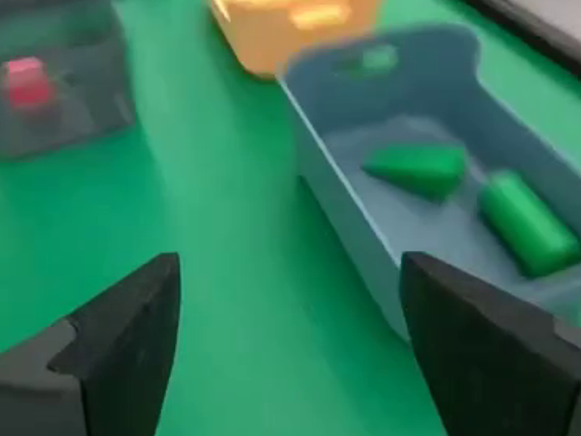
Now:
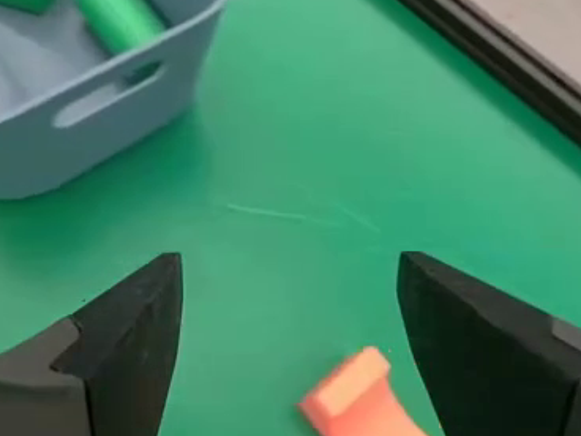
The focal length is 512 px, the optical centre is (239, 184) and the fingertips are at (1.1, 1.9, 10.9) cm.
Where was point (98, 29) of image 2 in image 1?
[502, 225]
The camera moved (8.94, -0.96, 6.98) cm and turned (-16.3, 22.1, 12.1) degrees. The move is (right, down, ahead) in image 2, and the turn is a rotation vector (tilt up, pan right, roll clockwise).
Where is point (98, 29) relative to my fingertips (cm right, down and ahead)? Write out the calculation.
Match in image 1: (502, 225)
Lens distortion: small
Without the rotation = (502, 225) rotated by (16.3, -22.1, -12.1) degrees = (276, 48)
Disparity in x = 276 − 98 = 178 px
Pixels from centre = 276 − 239 = 37 px
Depth = (focal length × move right − pixels from centre × move ahead) ÷ disparity = (512 × 8.94 − 37 × 6.98) ÷ 178 = (4577.28 − 258.26) ÷ 178 = 4319.02 ÷ 178 = 24.3 cm
Right of the camera = (x − centre x) × depth ÷ focal length = (98 − 239) × 24.3 ÷ 512 = -6.7 cm
Down from the camera = (y − centre y) × depth ÷ focal length = (29 − 184) × 24.3 ÷ 512 = -7.4 cm
Offset = (right, down, depth) − fingertips = (-6.7, -7.4, 24.3) − (1.1, 1.9, 10.9) = (-7.8, -9.3, 13.4) cm
Between the fingers? no
